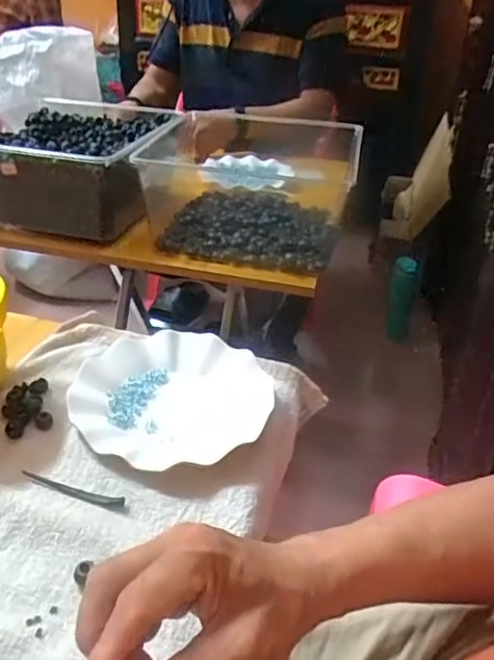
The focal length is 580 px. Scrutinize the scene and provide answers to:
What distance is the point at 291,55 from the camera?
1.385 m

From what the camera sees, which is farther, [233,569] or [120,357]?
[120,357]

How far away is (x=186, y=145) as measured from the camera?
1124 millimetres

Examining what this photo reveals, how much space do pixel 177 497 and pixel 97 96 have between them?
132.8cm

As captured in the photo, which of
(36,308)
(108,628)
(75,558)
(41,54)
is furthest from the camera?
(36,308)

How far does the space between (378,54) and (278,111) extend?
718 mm

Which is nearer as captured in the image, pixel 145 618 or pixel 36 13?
pixel 145 618

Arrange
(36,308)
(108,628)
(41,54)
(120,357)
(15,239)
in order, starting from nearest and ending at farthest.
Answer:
(108,628), (120,357), (15,239), (41,54), (36,308)

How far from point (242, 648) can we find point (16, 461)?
291 millimetres

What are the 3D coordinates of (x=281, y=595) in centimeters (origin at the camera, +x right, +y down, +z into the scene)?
(1.7, 13.8, 31.1)

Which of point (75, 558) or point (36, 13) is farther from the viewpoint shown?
point (36, 13)

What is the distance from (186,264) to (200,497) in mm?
444

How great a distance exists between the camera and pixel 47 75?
141.3 cm

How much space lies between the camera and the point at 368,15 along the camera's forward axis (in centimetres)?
165.6

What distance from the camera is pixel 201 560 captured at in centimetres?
29.6

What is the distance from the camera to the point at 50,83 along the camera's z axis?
142.9 cm

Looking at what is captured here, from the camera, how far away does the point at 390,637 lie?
16.88 inches

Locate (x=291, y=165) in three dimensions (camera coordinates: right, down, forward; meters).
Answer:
(0.094, -0.348, 1.221)

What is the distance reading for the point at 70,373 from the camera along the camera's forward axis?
592 millimetres

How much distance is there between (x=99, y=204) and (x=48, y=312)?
0.943 m

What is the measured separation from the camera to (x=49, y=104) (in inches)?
41.14

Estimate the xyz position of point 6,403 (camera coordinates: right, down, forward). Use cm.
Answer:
(-22.3, 6.8, 53.5)

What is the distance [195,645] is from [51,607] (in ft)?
0.467
